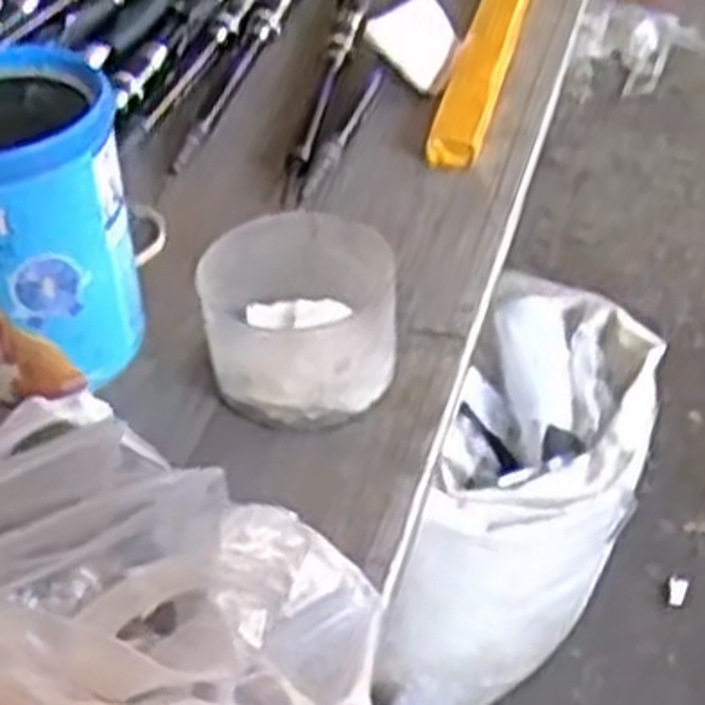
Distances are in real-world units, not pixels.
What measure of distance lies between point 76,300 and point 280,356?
0.122 meters

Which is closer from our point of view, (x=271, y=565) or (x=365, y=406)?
(x=271, y=565)

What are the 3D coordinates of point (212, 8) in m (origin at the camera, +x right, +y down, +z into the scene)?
(-0.119, -0.293, 1.116)

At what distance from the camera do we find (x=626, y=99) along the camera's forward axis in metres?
2.608

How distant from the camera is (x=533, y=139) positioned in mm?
973

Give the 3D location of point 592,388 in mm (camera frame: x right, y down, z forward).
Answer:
(246, 36, 1370)

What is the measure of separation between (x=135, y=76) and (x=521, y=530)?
1.890 ft

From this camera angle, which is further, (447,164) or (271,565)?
(447,164)

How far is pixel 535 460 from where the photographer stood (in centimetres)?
135.2

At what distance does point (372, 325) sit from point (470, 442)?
58.9 cm

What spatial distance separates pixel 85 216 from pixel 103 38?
0.394 metres

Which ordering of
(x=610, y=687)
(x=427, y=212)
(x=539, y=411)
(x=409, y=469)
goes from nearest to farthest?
(x=409, y=469) → (x=427, y=212) → (x=539, y=411) → (x=610, y=687)

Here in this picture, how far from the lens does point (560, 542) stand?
52.00 inches

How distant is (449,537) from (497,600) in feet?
0.314

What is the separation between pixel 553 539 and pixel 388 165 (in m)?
0.492

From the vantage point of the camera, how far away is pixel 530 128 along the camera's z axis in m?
0.983

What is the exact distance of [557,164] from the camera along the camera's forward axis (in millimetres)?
2425

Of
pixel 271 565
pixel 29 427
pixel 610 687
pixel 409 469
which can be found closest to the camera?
pixel 271 565

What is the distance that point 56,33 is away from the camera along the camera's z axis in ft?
3.504

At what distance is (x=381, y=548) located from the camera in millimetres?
685

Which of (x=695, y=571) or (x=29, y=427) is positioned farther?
(x=695, y=571)

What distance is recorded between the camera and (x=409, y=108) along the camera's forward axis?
3.439 ft

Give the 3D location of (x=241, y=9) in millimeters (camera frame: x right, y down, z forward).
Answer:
(-97, -299, 1143)
